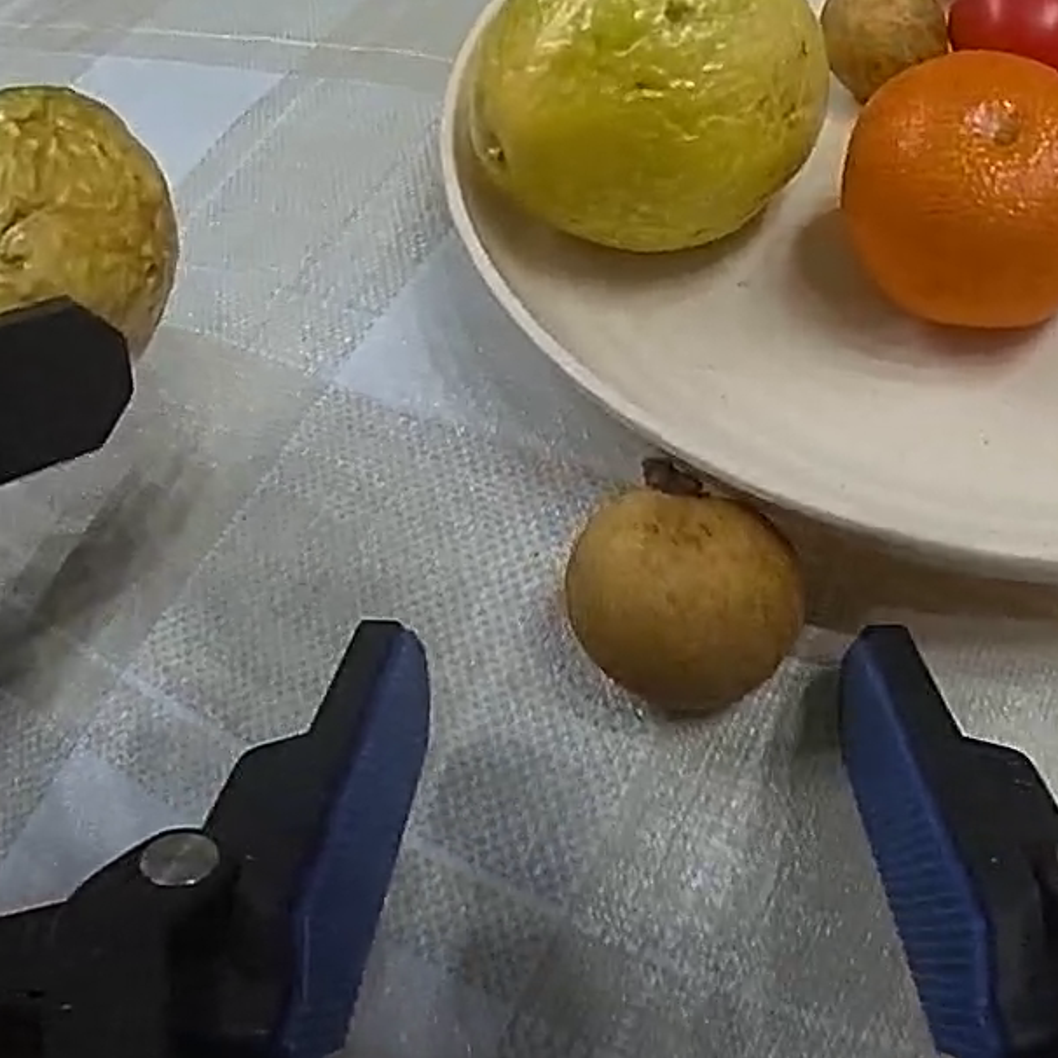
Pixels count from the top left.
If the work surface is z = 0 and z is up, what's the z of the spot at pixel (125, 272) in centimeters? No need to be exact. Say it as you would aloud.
five centimetres
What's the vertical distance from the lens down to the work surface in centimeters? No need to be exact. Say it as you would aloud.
thirteen centimetres
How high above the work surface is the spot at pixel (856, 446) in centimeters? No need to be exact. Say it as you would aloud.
zero centimetres
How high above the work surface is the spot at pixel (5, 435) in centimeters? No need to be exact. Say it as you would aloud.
five centimetres
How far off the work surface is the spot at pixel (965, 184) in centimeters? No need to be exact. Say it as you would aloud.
three centimetres
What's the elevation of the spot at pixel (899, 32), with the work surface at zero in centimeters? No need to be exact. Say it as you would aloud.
two centimetres
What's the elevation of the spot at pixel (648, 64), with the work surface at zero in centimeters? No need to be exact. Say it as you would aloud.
five centimetres
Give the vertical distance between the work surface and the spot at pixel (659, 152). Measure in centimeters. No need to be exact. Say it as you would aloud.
four centimetres
